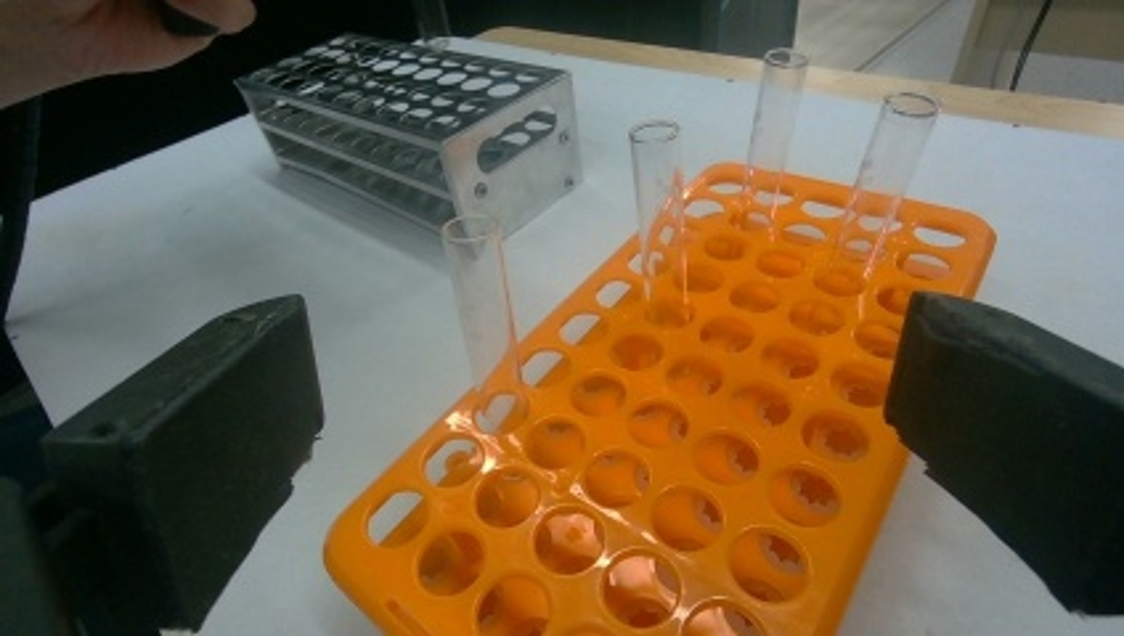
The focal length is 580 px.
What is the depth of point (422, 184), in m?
0.325
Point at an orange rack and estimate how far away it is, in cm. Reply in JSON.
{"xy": [666, 510], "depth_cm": 15.8}
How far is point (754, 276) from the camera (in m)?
0.217
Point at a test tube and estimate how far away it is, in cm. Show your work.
Pixel: (470, 231)
Edge pixels: (463, 326), (510, 318)
Apparent size = sqrt((510 - 463)^2 + (326 - 318)^2) = 48 px
Physical size: about 1.3 cm
Distance from the camera = focal length * physical size / apparent size = 580 * 1.3 / 48 = 15.7 cm
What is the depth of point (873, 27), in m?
2.385
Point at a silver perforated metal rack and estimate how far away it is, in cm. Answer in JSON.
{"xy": [438, 131], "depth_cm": 30.1}
